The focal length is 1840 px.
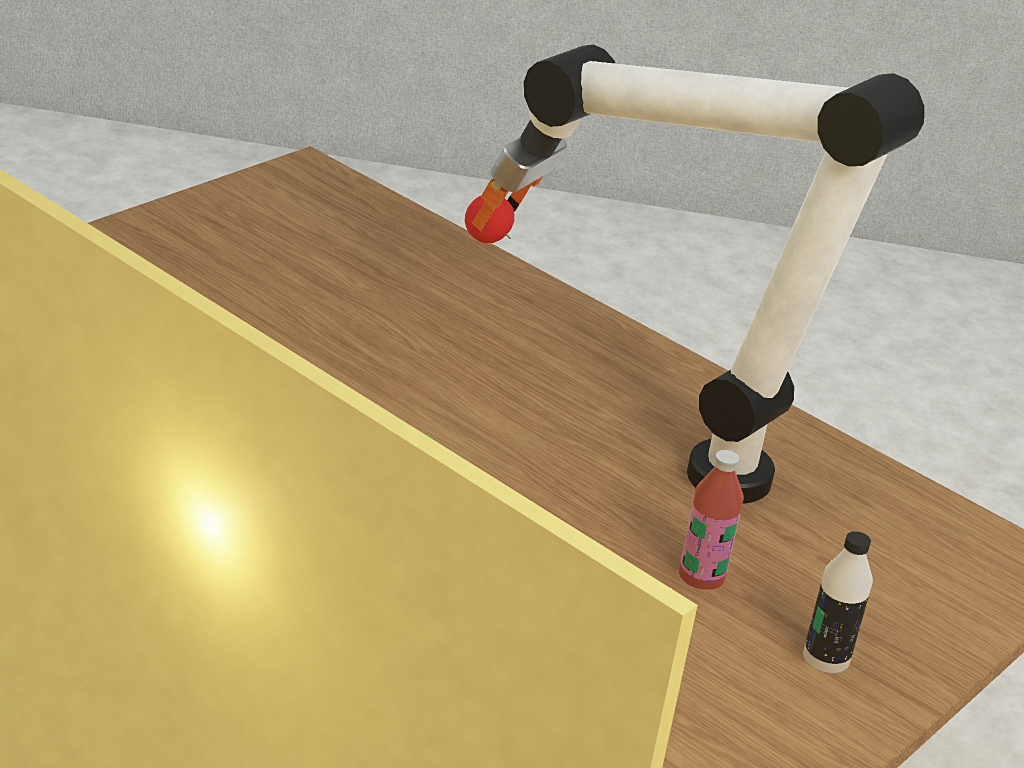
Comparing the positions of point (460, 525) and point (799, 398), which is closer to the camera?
point (460, 525)

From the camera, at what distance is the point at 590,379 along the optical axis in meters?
2.814

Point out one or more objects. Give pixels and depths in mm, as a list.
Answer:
- bottle [840,607]: 2244 mm

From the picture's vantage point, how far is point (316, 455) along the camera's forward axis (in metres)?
1.761

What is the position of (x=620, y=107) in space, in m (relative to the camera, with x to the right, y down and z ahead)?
(0.146, -0.372, 2.469)

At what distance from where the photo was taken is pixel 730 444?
2.557 metres

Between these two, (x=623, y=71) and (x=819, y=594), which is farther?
(x=623, y=71)

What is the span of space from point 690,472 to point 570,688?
1.012 m

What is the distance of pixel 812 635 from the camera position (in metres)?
2.292

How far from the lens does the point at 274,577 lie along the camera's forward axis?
1.883 m

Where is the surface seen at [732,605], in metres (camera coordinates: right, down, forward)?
(0.287, 0.289, 2.391)

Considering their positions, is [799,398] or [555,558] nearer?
[555,558]

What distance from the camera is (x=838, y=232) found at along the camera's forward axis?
91.75 inches

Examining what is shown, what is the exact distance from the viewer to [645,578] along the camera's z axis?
1531 millimetres

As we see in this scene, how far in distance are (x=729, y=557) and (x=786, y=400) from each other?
26.8 centimetres

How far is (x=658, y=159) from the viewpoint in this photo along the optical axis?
4.664m

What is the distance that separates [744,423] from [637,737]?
3.201ft

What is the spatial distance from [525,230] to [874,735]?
2.496 metres
